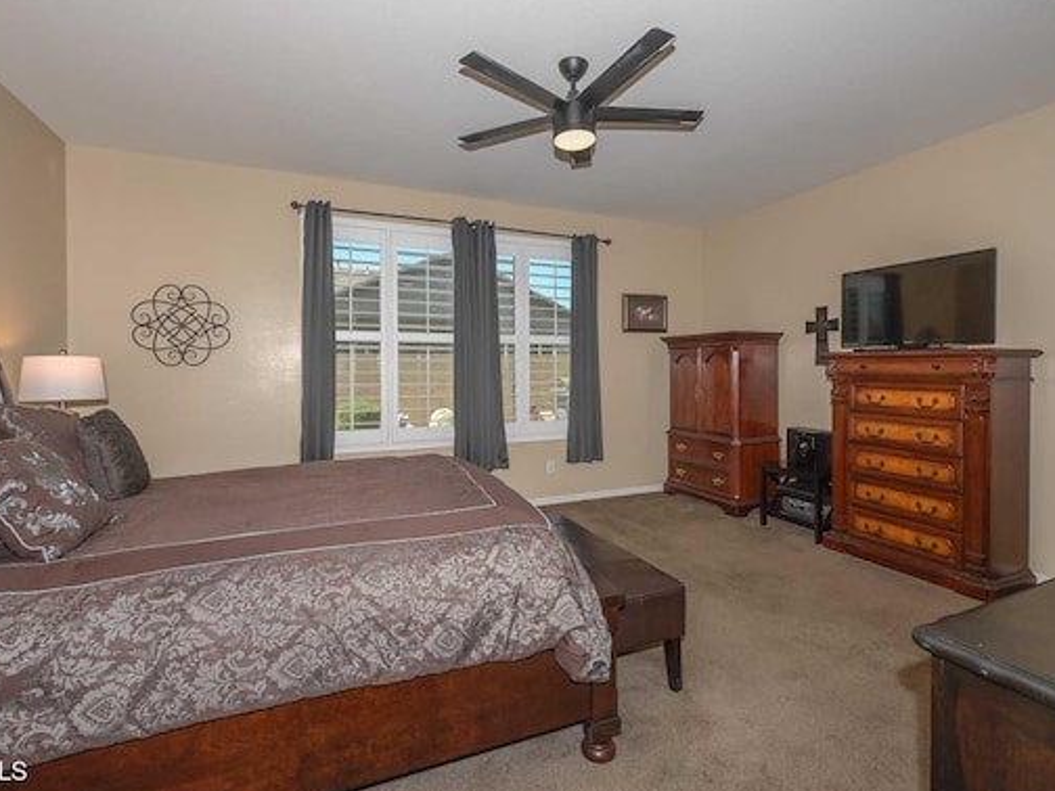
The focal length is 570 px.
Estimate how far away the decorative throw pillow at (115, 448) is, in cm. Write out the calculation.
Opposite edges: (95, 410), (129, 498)
Actual span ~ 39.3 cm
Span in pixels = sqrt((129 - 95)**2 + (498 - 410)**2) = 94 px
Depth = focal length * actual span / span in pixels = 570 * 39.3 / 94 = 238.3 cm
